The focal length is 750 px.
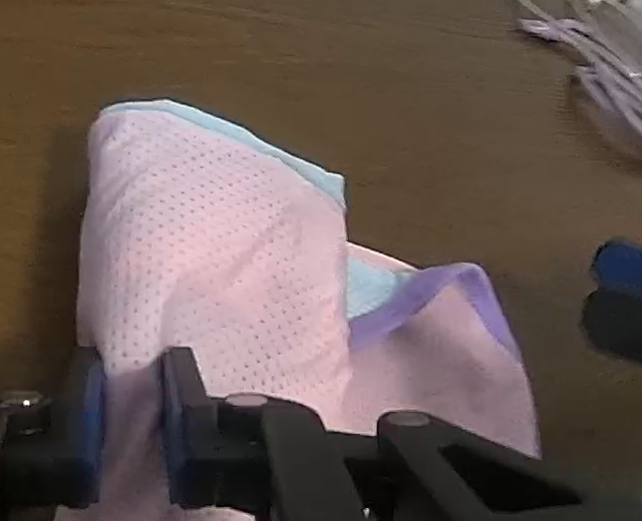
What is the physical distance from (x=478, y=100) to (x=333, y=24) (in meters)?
0.097

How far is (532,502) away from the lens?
90 millimetres

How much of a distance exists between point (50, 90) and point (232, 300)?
4.62 inches

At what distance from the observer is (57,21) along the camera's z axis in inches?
10.28

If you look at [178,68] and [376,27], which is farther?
[376,27]

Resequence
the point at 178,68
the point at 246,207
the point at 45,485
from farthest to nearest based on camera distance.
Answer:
the point at 178,68
the point at 246,207
the point at 45,485

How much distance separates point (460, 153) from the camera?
364mm

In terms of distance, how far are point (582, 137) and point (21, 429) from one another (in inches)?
17.44

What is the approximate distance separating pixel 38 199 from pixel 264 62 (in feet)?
0.459

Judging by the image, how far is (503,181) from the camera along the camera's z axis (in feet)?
1.222

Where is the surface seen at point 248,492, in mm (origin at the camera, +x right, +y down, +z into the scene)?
(-9, 33, 104)

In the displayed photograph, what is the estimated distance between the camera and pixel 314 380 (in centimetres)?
18.4

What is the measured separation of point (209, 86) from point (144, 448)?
0.178 metres

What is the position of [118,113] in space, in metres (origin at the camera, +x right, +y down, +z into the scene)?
(-0.054, -0.040, 0.193)

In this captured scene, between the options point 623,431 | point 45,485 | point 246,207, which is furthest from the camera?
point 623,431

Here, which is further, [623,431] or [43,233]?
[623,431]

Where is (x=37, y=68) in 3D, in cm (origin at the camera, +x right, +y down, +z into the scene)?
(-9.8, -6.8, 24.2)

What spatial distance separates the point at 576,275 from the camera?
1.190ft

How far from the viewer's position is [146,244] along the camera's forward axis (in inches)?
6.58

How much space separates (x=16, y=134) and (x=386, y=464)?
17.6cm

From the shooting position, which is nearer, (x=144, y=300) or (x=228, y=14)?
(x=144, y=300)

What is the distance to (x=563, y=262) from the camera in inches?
14.27

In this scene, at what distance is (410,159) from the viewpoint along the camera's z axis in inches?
13.23
